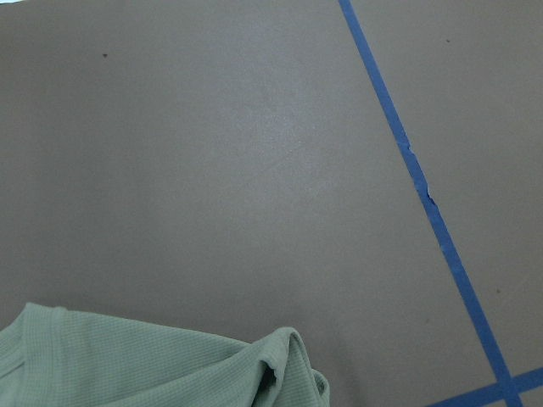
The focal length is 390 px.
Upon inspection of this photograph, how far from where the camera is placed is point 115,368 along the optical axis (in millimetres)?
245

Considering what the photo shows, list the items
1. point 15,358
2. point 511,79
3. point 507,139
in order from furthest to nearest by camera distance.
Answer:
point 511,79, point 507,139, point 15,358

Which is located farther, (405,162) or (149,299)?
(405,162)

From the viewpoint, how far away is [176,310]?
0.852 ft

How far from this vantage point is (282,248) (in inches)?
10.89

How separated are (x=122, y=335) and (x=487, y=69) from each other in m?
0.35

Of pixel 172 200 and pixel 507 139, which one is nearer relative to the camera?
pixel 172 200

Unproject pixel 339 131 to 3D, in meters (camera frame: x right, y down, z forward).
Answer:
(0.053, -0.056, 0.311)

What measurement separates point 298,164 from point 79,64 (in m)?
0.20

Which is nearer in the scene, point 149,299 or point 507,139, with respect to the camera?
point 149,299

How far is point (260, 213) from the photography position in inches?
11.23

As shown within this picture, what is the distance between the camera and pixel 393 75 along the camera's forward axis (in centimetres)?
33.0

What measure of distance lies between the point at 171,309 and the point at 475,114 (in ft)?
0.91

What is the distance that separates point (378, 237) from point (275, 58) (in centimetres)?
17.3

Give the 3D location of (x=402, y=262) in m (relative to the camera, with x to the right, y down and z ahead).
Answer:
(0.091, 0.042, 0.275)

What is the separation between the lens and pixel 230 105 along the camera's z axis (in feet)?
1.04

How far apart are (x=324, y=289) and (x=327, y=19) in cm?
23.7

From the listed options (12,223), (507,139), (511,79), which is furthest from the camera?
(511,79)

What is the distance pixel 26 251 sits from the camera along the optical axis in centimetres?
27.1

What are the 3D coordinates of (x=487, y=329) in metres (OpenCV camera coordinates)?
(0.143, 0.085, 0.261)

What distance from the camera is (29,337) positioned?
0.820ft

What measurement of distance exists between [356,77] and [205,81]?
0.413 ft

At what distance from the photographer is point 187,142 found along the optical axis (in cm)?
30.4
